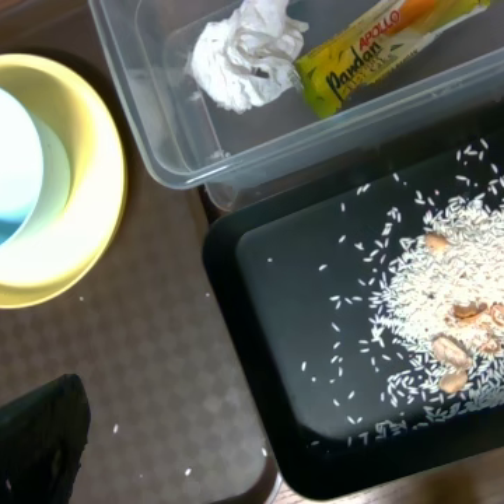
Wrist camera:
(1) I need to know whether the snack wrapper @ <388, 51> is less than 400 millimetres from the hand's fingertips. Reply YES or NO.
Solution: YES
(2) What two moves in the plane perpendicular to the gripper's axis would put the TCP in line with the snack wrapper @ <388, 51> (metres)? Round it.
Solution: Right: 0.05 metres; up: 0.07 metres
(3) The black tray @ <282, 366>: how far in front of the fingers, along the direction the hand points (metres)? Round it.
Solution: 0.18 metres
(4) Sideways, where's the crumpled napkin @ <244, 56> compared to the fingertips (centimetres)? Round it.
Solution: Left: 4 centimetres
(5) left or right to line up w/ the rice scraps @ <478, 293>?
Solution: Right
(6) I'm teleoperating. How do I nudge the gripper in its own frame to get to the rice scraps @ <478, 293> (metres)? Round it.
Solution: Right: 0.11 metres; down: 0.08 metres; forward: 0.19 metres
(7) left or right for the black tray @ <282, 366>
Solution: Left
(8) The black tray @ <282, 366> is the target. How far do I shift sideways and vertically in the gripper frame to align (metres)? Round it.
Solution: Left: 0.02 metres; down: 0.13 metres
